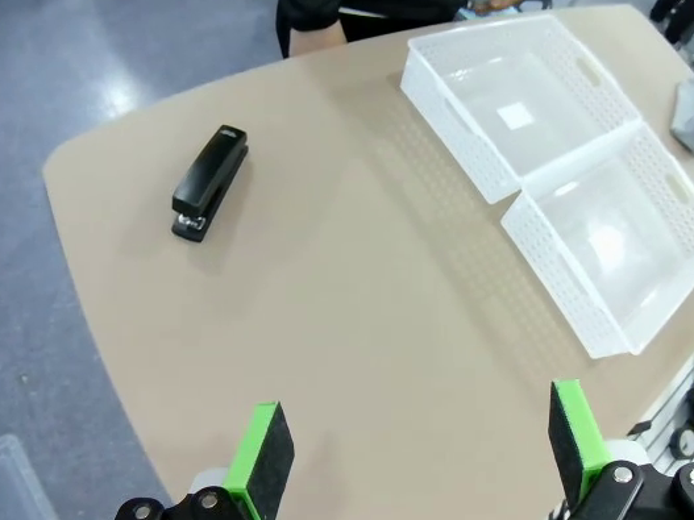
1. I want to know how far pixel (610, 16) is from the camera.
1: 55.1 centimeters
2: 80.6 centimeters
2: 80.6 centimeters
2. I want to know how far pixel (270, 279) is from the camera.
1: 28.7 centimeters
2: 45.0 centimeters
2: 45.0 centimeters
3. I want to know how far pixel (593, 153) is from the camera.
1: 53.3 centimeters
2: 27.9 centimeters
3: 14.6 centimeters
1: 53.3 centimeters
4. I want to know how far pixel (108, 311) is from the camera.
1: 40.7 centimeters
2: 65.7 centimeters
3: 106.1 centimeters
4: 25.2 centimeters
1: 40.7 centimeters
